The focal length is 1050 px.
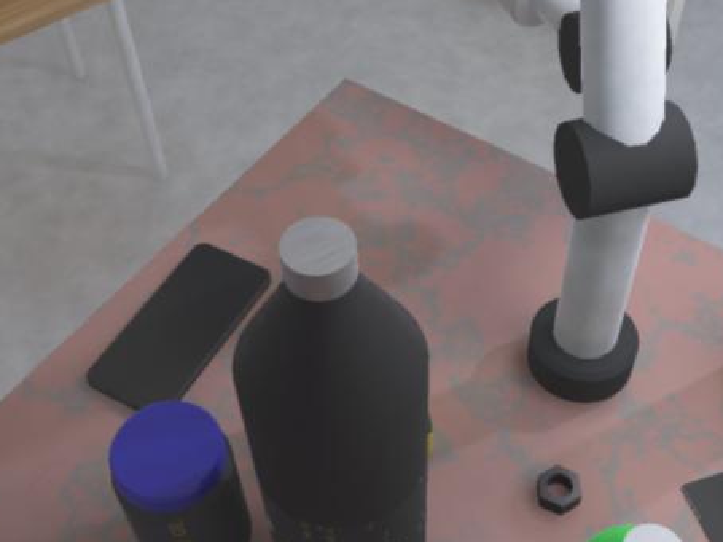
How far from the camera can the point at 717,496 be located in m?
0.665

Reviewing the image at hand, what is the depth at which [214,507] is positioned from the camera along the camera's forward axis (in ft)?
1.901

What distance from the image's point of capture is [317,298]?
1.327 ft

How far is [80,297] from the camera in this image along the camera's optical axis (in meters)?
1.882

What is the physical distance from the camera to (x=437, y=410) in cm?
71.5

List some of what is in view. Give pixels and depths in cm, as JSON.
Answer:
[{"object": "phone", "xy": [179, 329], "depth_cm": 75.6}, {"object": "nut", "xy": [561, 479], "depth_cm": 67.1}]

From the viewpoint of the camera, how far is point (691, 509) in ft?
2.168

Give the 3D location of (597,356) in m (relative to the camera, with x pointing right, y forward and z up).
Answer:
(0.157, 0.693, -0.057)

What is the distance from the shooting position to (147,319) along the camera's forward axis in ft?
2.503

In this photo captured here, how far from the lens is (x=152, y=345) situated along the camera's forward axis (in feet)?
2.456
